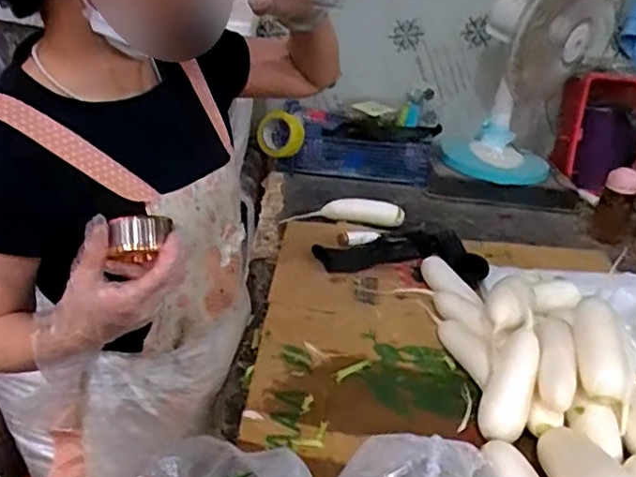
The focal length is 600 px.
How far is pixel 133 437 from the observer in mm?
767

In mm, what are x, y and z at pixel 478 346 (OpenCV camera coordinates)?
(230, 154, 881)

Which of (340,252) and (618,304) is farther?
(340,252)

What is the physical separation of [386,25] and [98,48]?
1.020 m

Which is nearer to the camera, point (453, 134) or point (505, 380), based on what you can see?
point (505, 380)

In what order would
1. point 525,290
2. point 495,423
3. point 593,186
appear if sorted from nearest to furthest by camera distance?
point 495,423 < point 525,290 < point 593,186

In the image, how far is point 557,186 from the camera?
1535mm

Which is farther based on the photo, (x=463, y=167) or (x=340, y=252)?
(x=463, y=167)

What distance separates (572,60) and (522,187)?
31.9cm

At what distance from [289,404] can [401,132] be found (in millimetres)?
879

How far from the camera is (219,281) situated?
788mm

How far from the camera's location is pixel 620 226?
1.411m

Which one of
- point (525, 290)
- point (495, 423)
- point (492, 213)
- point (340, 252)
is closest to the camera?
point (495, 423)

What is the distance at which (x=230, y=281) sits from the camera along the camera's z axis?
83.0cm

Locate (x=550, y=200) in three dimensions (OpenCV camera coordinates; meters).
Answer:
(0.573, -0.096, 1.508)

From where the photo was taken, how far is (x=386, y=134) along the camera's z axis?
1500mm

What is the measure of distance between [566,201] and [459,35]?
1.719 feet

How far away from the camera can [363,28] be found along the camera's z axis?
5.052 feet

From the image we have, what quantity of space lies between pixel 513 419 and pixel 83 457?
1.852ft

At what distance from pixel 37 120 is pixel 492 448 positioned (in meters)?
0.626

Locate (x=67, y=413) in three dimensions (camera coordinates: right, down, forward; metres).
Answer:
(-0.332, 0.232, 0.794)

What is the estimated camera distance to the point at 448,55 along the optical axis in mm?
1666

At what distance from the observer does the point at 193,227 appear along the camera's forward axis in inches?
28.40
